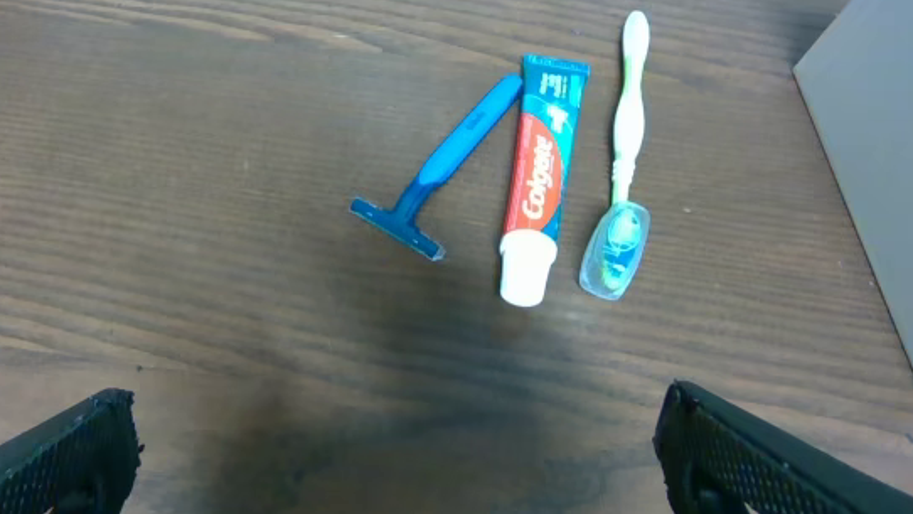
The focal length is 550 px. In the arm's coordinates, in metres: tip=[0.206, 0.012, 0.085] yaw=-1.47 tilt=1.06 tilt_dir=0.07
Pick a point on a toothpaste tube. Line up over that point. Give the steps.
Toothpaste tube: at (556, 78)
Going straight down, the gripper lands at: (366, 496)
Offset right in the image: about 0.089 m
Offset up in the image: about 0.186 m
Image right, in the arm's axes = (cos(yaw), sin(yaw)) = (cos(-1.47), sin(-1.47)) = (0.101, -0.995)
Image up, in the arm's axes = (-sin(yaw), cos(yaw)) = (0.995, 0.101)
Move = offset right * image right + offset up * image up = 0.089 * (0.101, -0.995) + 0.186 * (0.995, 0.101) = (0.194, -0.070) m
New position = tip + move = (0.206, 0.012) + (0.194, -0.070) = (0.400, -0.058) m
Length of the move = sqrt(0.194^2 + (-0.070)^2) = 0.206 m
Lined up to begin with (within 0.02 m)? 0.206 >= 0.02, so no
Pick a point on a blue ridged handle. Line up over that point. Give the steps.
Blue ridged handle: at (455, 150)
Going straight down, the gripper lands at: (366, 496)
Offset right in the image: about 0.035 m
Offset up in the image: about 0.134 m
Image right, in the arm's axes = (cos(yaw), sin(yaw)) = (cos(-1.47), sin(-1.47)) = (0.101, -0.995)
Image up, in the arm's axes = (-sin(yaw), cos(yaw)) = (0.995, 0.101)
Move = offset right * image right + offset up * image up = 0.035 * (0.101, -0.995) + 0.134 * (0.995, 0.101) = (0.137, -0.021) m
New position = tip + move = (0.206, 0.012) + (0.137, -0.021) = (0.343, -0.009) m
Length of the move = sqrt(0.137^2 + (-0.021)^2) = 0.139 m
Lined up to begin with (within 0.02 m)? 0.139 >= 0.02, so no
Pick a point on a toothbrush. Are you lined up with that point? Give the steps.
Toothbrush: at (615, 246)
Going straight down, the gripper lands at: (366, 496)
Offset right in the image: about 0.093 m
Offset up in the image: about 0.084 m
Image right, in the arm's axes = (cos(yaw), sin(yaw)) = (cos(-1.47), sin(-1.47)) = (0.101, -0.995)
Image up, in the arm's axes = (-sin(yaw), cos(yaw)) = (0.995, 0.101)
Move = offset right * image right + offset up * image up = 0.093 * (0.101, -0.995) + 0.084 * (0.995, 0.101) = (0.093, -0.084) m
New position = tip + move = (0.206, 0.012) + (0.093, -0.084) = (0.299, -0.072) m
Length of the move = sqrt(0.093^2 + (-0.084)^2) = 0.125 m
Lined up (within 0.02 m)? 0.125 >= 0.02, so no
